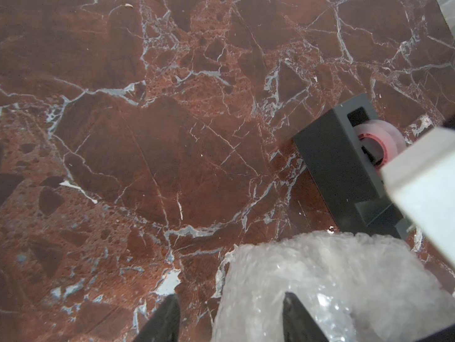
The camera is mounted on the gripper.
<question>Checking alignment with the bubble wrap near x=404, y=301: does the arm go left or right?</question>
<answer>right</answer>
